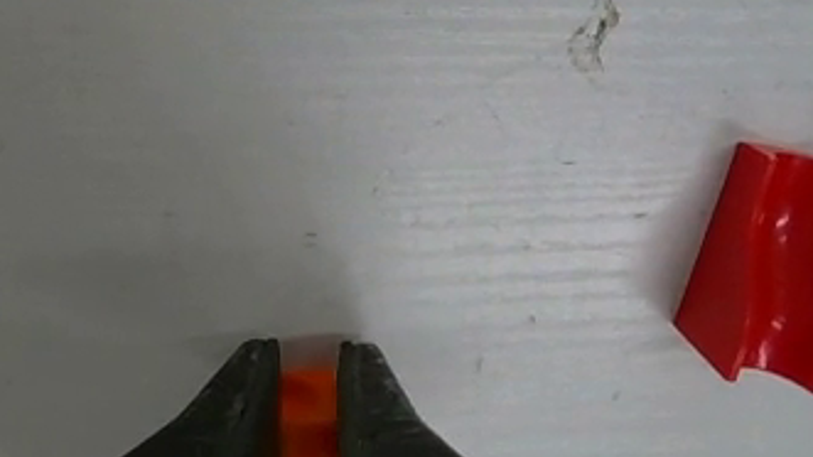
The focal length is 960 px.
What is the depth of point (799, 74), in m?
0.142
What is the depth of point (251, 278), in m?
0.145
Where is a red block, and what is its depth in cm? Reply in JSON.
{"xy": [765, 291], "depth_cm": 14.3}
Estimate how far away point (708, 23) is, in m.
0.137
